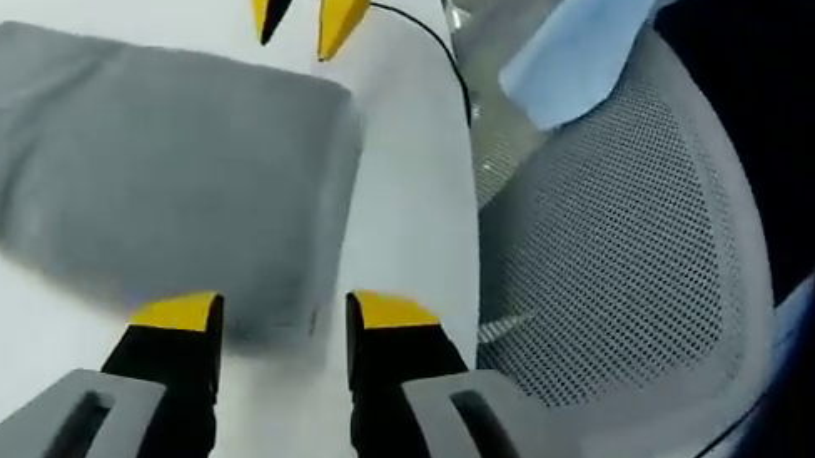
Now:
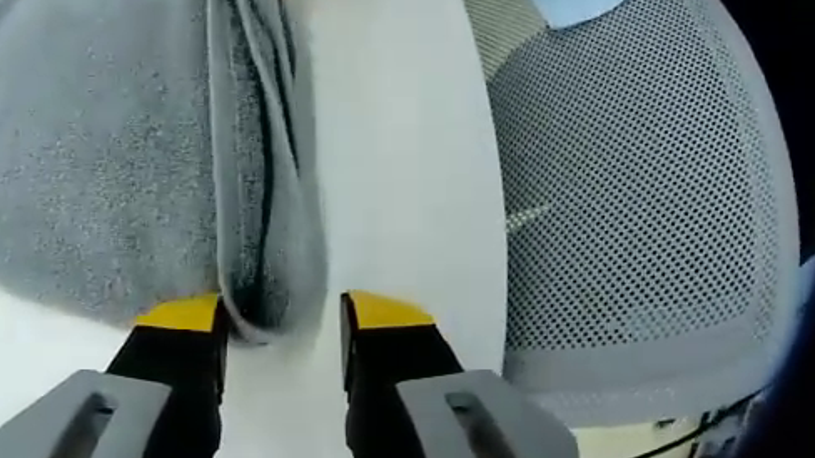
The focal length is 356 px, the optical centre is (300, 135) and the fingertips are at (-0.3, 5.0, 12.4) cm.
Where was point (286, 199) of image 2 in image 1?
[309, 254]
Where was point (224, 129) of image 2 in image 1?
[275, 191]
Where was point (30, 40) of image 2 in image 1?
[113, 106]
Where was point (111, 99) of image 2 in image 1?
[183, 159]
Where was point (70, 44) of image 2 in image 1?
[149, 111]
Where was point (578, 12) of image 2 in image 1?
[564, 113]
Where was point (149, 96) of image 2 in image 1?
[217, 160]
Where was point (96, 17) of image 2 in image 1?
[171, 100]
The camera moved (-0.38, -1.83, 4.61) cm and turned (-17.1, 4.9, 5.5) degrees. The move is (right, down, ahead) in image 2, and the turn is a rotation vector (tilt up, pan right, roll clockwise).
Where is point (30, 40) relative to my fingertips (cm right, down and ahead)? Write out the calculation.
In image 1: (113, 106)
Lens distortion: too large to triangulate
Depth by eye: about 15.0 cm
Right of the camera: about -14.9 cm
Down from the camera: about -5.2 cm
Offset = (right, down, depth) - fingertips = (-14.9, -5.2, 15.0) - (-0.3, 5.0, 12.4) = (-14.6, -10.2, 2.6) cm
Between the fingers? no
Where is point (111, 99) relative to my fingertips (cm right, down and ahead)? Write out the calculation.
In image 1: (183, 159)
Lens distortion: too large to triangulate
Depth by eye: about 14.2 cm
Right of the camera: about -8.4 cm
Down from the camera: about -1.6 cm
Offset = (right, down, depth) - fingertips = (-8.4, -1.6, 14.2) - (-0.3, 5.0, 12.4) = (-8.1, -6.6, 1.8) cm
Between the fingers? no
